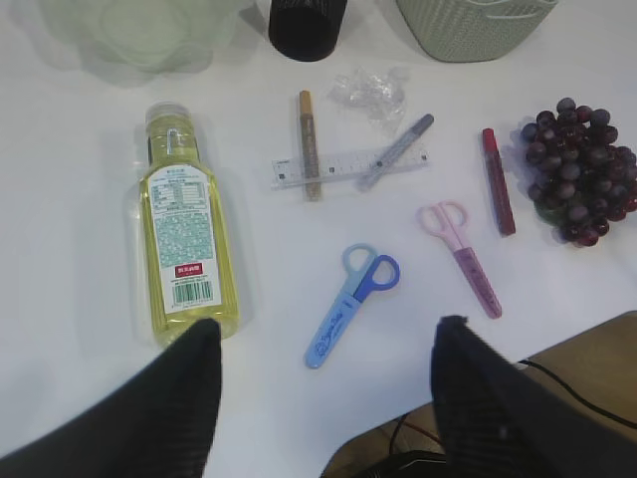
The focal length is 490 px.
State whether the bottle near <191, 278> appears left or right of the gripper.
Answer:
left
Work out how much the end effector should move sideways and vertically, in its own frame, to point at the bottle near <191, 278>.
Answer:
left: 92 mm, down: 85 mm
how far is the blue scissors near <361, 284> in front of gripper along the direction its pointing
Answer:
275 mm
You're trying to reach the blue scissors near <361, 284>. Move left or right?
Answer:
right
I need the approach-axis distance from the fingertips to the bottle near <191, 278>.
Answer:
202 mm
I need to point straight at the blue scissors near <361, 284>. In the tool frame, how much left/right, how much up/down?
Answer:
right: 33 mm, down: 129 mm
